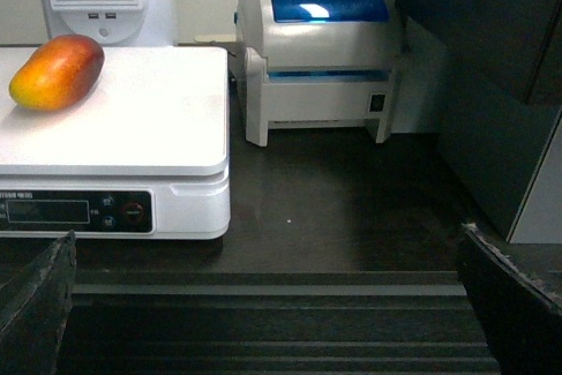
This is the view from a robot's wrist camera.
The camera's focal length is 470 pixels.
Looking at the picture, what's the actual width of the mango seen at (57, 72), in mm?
Approximately 61 mm.
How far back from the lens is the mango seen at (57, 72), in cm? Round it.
The camera is 42 cm from the mango seen at (57, 72).
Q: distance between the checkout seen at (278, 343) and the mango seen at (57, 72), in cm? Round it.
I get 31 cm.
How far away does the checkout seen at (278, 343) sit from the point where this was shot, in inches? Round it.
The depth is 17 in.
